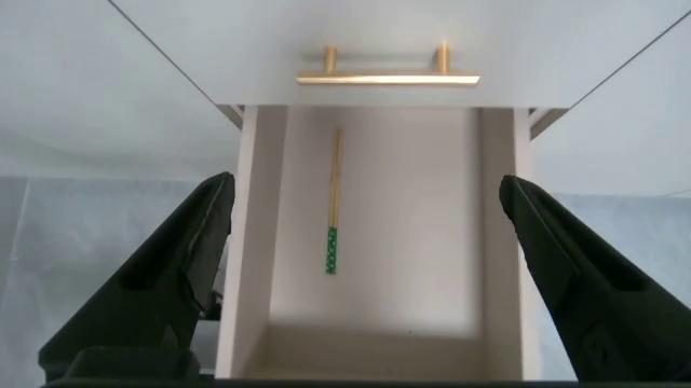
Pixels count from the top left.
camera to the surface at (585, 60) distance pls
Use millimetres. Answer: 304 mm
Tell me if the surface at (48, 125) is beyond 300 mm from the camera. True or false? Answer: true
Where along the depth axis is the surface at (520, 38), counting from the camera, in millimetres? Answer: 274 mm
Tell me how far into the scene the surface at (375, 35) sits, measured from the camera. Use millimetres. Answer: 273 mm
